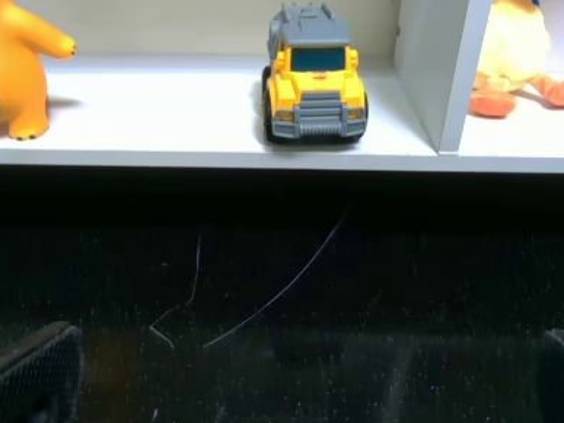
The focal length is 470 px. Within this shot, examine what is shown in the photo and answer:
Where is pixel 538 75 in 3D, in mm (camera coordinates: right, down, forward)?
(193, -102, 354)

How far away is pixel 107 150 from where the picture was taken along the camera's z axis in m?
0.30

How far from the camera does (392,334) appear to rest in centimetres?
29.5

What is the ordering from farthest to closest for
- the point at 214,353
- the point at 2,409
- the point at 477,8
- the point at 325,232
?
the point at 325,232 → the point at 214,353 → the point at 477,8 → the point at 2,409

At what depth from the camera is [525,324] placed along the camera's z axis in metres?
0.30

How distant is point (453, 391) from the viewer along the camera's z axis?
0.856 ft

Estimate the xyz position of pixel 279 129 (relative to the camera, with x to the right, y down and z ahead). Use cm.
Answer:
(-0.2, -4.7, 27.2)

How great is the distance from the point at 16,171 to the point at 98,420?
31.1 centimetres

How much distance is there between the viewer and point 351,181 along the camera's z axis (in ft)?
1.48

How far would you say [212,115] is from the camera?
1.109ft

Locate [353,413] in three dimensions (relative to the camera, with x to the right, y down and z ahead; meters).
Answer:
(0.038, 0.107, 0.249)

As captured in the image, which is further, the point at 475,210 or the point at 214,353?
the point at 475,210

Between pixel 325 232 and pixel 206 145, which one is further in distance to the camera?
pixel 325 232

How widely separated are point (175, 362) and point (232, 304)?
0.06m

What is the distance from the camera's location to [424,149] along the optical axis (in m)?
0.30

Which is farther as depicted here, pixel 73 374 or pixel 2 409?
pixel 73 374

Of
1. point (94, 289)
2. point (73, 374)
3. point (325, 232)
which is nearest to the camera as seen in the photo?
point (73, 374)

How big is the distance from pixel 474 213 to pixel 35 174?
40.8 cm

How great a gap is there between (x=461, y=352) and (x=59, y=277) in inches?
10.84

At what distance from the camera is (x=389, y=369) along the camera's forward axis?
0.27 m

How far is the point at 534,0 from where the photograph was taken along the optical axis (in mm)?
338

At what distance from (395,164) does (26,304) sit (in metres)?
0.26

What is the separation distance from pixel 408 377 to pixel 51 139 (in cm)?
26.7
